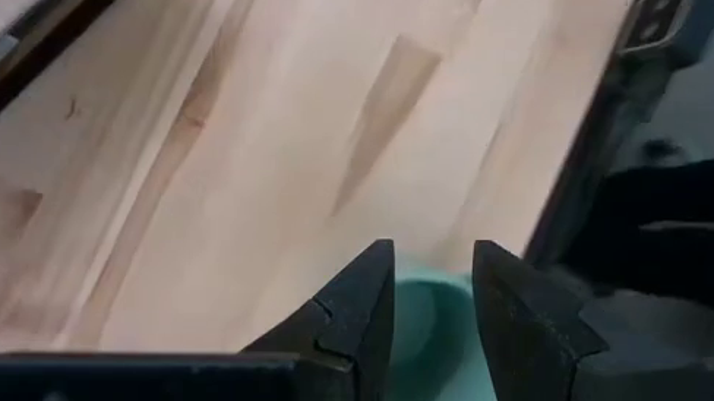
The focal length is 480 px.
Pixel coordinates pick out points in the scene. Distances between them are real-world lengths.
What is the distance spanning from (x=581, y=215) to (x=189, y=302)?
0.252 metres

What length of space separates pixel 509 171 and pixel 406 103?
8.0 centimetres

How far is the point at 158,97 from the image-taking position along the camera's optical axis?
276mm

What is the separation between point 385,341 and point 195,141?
22.3cm

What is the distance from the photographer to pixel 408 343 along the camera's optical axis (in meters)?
0.294

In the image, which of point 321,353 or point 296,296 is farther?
point 296,296

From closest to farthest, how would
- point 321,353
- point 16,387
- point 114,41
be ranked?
point 16,387 → point 321,353 → point 114,41

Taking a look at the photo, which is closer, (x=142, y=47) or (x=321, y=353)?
(x=321, y=353)

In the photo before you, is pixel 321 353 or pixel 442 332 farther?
pixel 442 332

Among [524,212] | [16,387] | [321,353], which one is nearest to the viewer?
[16,387]

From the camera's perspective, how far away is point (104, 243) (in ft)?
0.916

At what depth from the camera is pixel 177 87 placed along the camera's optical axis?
0.276 m

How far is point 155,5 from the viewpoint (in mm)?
272

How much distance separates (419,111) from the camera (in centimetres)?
29.0

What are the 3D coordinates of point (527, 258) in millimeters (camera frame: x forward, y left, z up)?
(304, -112, -38)

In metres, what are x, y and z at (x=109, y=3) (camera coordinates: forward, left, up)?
(0.268, 0.137, 0.109)

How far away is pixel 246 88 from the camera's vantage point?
0.280 meters

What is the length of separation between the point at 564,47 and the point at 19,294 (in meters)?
0.355

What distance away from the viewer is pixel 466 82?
0.291 m

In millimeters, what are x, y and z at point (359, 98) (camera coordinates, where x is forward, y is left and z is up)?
(286, -2, 62)

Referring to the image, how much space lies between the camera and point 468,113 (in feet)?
0.961

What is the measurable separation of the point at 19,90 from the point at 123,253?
103mm

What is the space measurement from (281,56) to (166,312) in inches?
6.42
